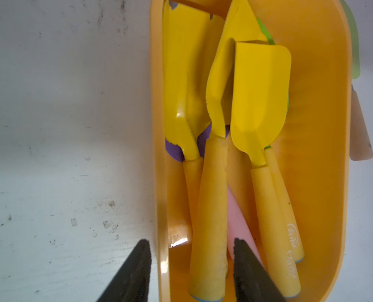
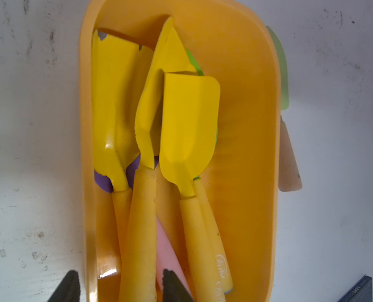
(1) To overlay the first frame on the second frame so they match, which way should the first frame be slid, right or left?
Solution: left
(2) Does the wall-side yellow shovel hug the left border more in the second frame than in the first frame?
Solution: yes
